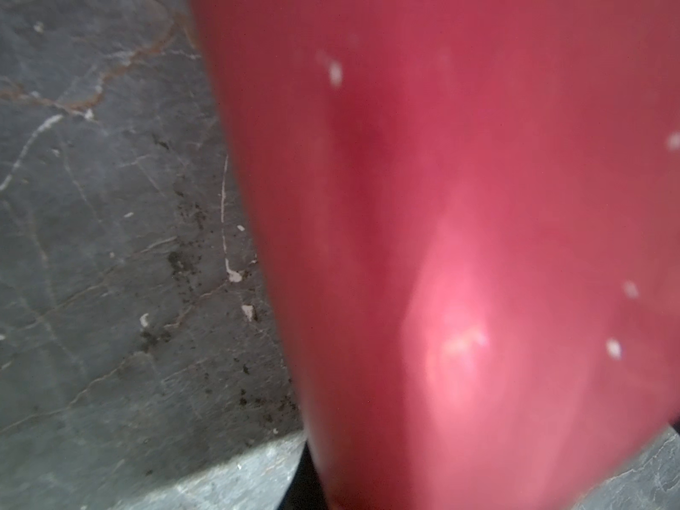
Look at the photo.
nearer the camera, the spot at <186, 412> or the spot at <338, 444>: spot at <338, 444>
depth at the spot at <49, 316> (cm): 8.2
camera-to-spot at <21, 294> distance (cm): 7.9
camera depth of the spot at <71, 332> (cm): 8.4
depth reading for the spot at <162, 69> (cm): 8.2
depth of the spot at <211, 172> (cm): 9.0
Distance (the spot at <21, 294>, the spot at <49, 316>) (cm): 0.8
